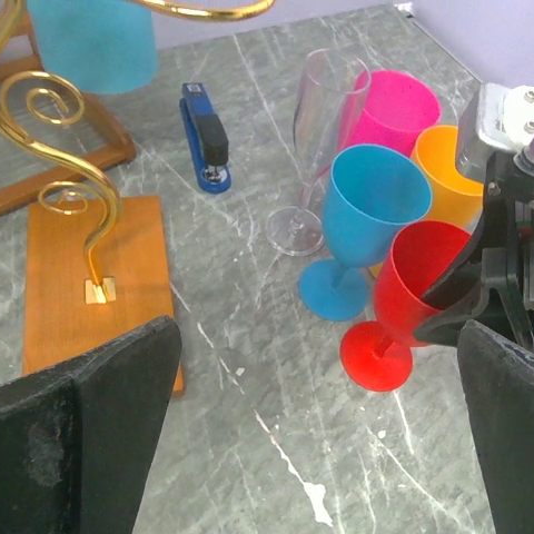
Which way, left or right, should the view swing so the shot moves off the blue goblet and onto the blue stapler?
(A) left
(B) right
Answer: A
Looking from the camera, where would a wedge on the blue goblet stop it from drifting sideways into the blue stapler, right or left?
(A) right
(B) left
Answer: B
